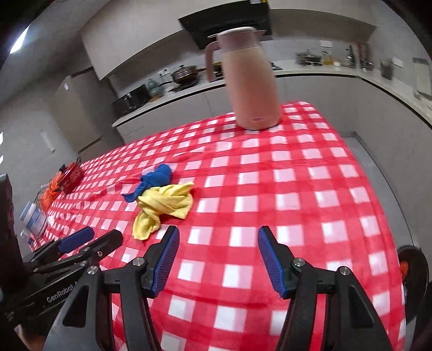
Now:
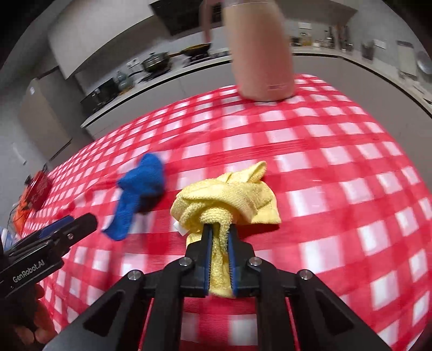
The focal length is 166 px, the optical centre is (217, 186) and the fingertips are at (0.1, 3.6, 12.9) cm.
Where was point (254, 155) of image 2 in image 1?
[226, 171]
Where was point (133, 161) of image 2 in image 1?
[153, 167]
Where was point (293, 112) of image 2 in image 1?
[268, 140]
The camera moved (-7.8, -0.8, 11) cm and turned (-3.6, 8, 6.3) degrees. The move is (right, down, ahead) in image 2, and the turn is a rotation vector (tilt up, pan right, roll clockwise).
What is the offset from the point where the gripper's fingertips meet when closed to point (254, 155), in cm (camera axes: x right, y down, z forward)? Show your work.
In image 1: (226, 171)
Lens distortion: small
Without the rotation = (226, 171) rotated by (3.6, -8, -6.3) degrees = (200, 161)
Disparity in x = 200 − 254 = -54 px
Pixels from centre = 200 − 217 = -17 px
Depth = (focal length × move right − pixels from centre × move ahead) / disparity = (166 × (-7.8) − (-17) × 11) / (-54) = (-1294.8 − (-187)) / (-54) = -1107.8 / (-54) = 20.5 cm
Right of the camera = (x − centre x) × depth / focal length = (254 − 217) × 20.5 / 166 = 4.6 cm
Down from the camera = (y − centre y) × depth / focal length = (155 − 186) × 20.5 / 166 = -3.8 cm
Offset = (right, down, depth) − fingertips = (4.6, -3.8, 20.5) − (0.1, 3.6, 12.9) = (4.5, -7.4, 7.6) cm
Would closing now pinch that exact spot? no
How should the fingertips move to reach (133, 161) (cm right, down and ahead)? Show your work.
In image 1: (153, 167)
Lens distortion: too large to triangulate
Estimated depth ≈ 25.7 cm
Right of the camera ≈ -14.4 cm
Down from the camera ≈ -4.1 cm
Offset = (right, down, depth) − fingertips = (-14.4, -4.1, 25.7) − (0.1, 3.6, 12.9) = (-14.5, -7.7, 12.8) cm
Would closing now pinch that exact spot? no
